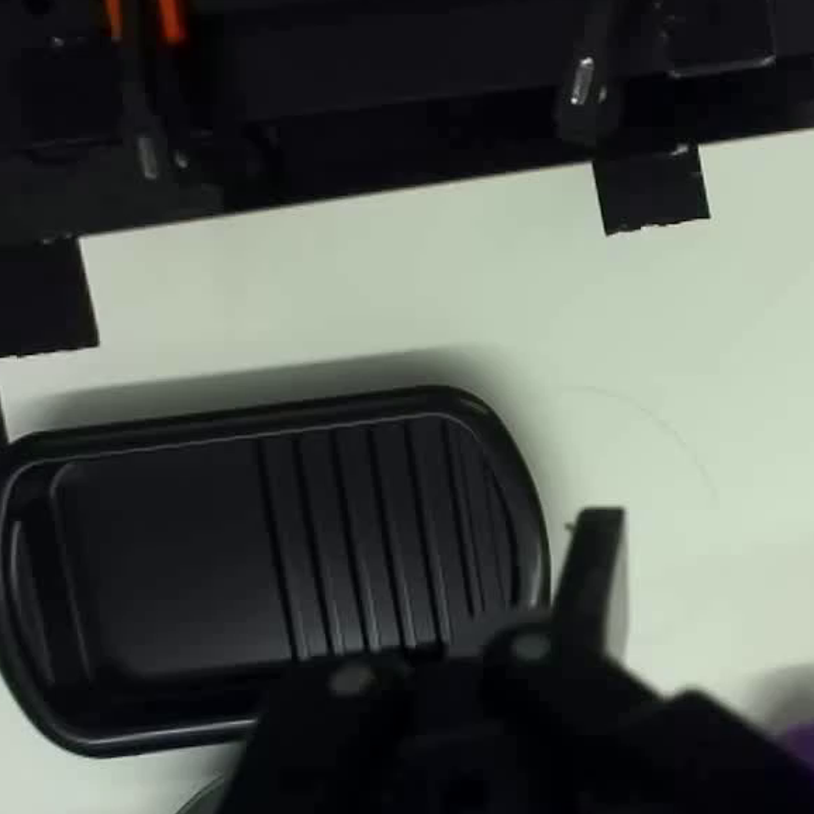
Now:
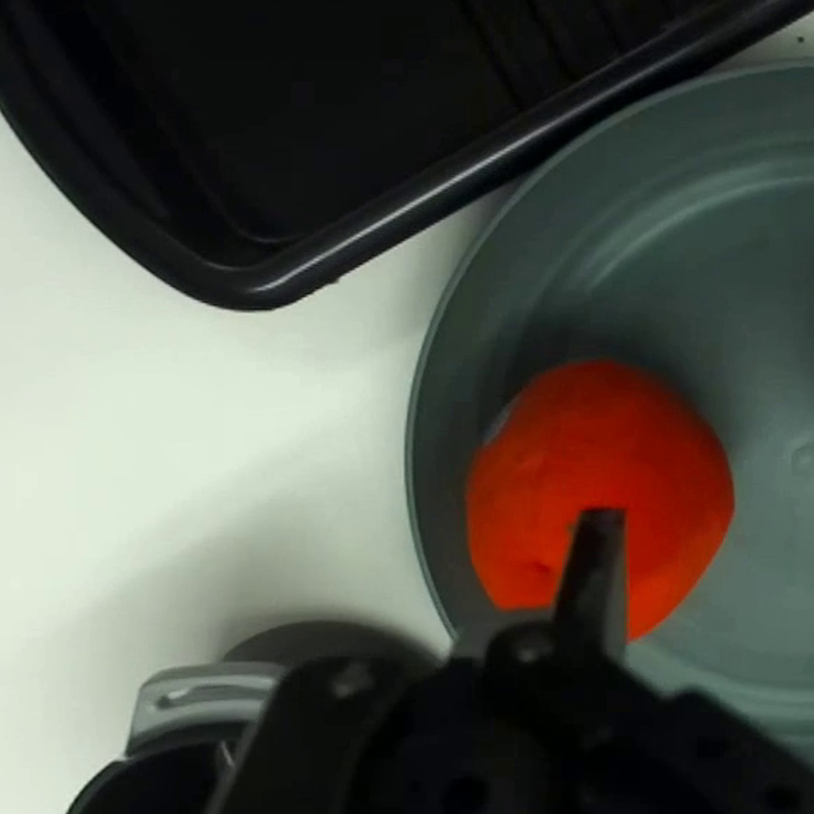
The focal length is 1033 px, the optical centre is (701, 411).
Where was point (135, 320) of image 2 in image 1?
[2, 711]
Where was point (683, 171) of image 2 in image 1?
hidden
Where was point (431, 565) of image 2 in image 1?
out of view
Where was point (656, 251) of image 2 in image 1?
hidden
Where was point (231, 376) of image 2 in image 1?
[49, 765]
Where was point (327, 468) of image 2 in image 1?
out of view
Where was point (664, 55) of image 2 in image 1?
hidden
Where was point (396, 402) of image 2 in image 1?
out of view
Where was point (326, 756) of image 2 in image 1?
on the gripper
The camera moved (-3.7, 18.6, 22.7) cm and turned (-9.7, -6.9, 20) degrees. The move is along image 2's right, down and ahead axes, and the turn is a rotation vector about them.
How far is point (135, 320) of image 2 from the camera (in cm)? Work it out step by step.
Same point in image 1: (2, 711)
Lens distortion: small
Without the rotation = (2, 711) rotated by (9.7, 6.9, -20) degrees = (293, 694)
Disparity in y = 694 - 320 = 374 px
Pixels from centre = 694 - 411 = 283 px
Depth = (focal length * move down - pixels from centre * move ahead) / disparity = (1033 * 18.6 - 283 * 22.7) / 374 = (19213.8 - 6424.1) / 374 = 12789.7 / 374 = 34.2 cm
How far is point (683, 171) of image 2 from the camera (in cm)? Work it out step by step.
Same point in image 1: hidden, so can't triangulate
Estimated depth ~ 30.8 cm
